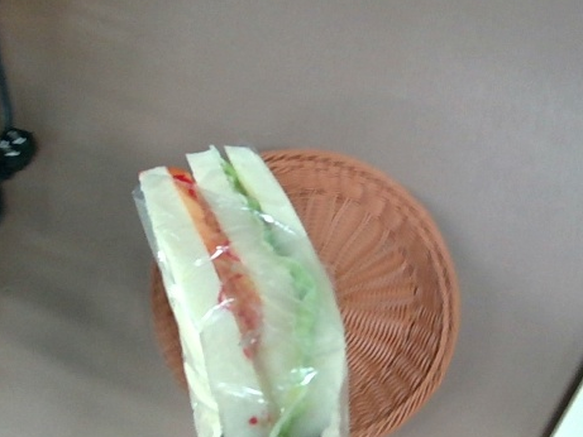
- How do point (245, 359) and point (258, 190) compare, which is closer to the camera?
- point (245, 359)
- I'd like to know the distance between point (267, 62) and point (245, 359). Answer in cm.
- ~40.1 centimetres
- How far from the camera would you say point (206, 32) is? Answer in cm.
- ~49.1 centimetres
- Could you figure out which of point (267, 62) and point (282, 359) is farther away?
- point (267, 62)
